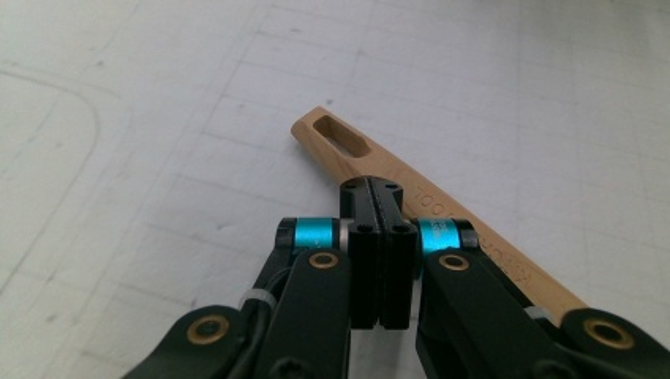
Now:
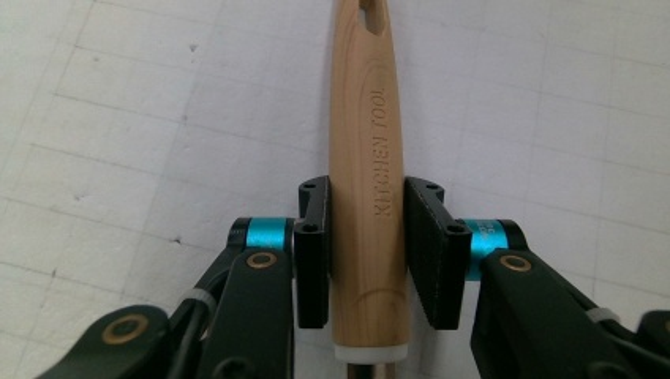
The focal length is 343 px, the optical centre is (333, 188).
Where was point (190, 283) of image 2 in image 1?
hidden
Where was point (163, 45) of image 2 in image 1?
[302, 98]
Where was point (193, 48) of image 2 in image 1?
[330, 101]
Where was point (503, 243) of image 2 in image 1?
on the gripper
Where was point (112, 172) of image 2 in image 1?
[256, 205]
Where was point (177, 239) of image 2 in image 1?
hidden
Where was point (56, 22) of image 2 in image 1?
[205, 76]
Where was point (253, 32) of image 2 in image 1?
[383, 93]
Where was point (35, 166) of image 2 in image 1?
[179, 195]
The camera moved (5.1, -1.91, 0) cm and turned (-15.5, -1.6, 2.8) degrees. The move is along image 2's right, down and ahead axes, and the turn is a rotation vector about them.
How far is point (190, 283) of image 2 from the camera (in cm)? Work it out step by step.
In image 1: hidden, so can't triangulate
Estimated depth: about 10.6 cm
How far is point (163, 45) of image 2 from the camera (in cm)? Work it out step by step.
In image 1: (302, 98)
Lens distortion: small
Without the rotation = (302, 98) rotated by (15.5, 1.6, -2.8) degrees = (301, -10)
Shift in x = 301 - 163 = 138 px
Pixels from centre = 301 - 333 = -32 px
Depth = (focal length * move right - pixels from centre * move ahead) / shift = (343 * 5.1 - (-32) * 0) / 138 = (1749.3 - 0) / 138 = 1749.3 / 138 = 12.7 cm
